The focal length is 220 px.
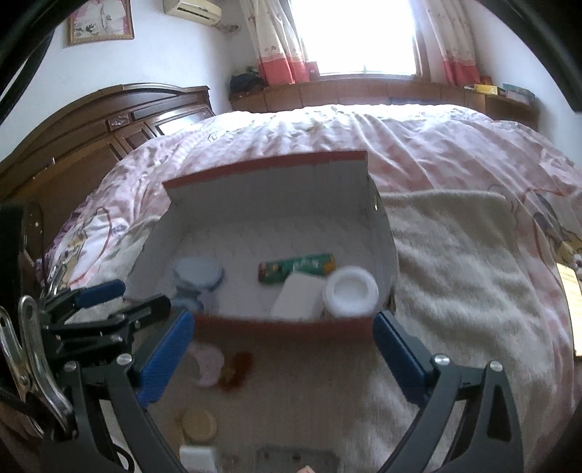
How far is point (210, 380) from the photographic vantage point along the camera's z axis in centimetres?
16.9

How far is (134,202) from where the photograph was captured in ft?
1.76

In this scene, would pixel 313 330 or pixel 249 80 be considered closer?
pixel 313 330

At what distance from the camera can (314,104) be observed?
1893 mm

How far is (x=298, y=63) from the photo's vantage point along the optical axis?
6.021ft

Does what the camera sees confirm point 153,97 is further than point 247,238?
Yes

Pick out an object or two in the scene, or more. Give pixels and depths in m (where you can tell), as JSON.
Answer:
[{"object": "grey plate", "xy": [294, 462]}, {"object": "blue correction tape", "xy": [198, 273], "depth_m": 0.247}, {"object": "red cardboard box", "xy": [283, 329], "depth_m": 0.160}, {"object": "towel", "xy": [454, 254], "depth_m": 0.192}, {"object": "green lighter", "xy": [296, 267], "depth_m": 0.219}, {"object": "wooden headboard", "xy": [91, 134]}]

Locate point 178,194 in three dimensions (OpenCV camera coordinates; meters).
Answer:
(-0.149, -0.078, 0.290)

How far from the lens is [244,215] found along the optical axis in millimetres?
303

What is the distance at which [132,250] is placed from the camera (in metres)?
0.33

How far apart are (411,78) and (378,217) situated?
2.45 metres

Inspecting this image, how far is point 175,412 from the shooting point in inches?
5.92

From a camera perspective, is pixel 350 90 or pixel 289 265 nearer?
pixel 289 265

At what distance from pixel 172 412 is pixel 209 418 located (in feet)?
0.16

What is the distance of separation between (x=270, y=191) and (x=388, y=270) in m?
0.17

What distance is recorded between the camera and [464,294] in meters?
0.16

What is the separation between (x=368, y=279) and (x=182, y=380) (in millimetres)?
193

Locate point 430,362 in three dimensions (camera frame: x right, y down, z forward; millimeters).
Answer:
(56, 42, 61)
